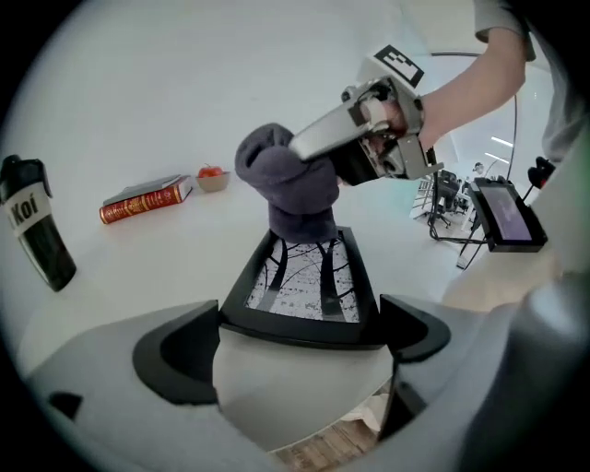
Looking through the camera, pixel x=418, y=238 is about 21.7 cm away.
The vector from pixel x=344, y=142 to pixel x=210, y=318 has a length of 17.2 cm.
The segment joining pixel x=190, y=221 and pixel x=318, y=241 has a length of 24.0 cm.
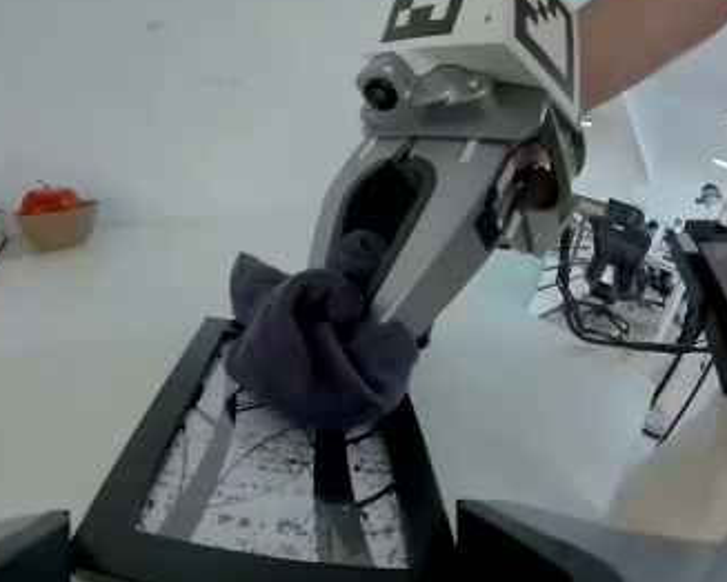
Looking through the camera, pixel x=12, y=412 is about 9.6 cm away.
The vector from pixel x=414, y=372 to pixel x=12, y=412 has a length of 23.1 cm.
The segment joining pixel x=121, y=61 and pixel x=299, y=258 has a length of 40.3 cm.
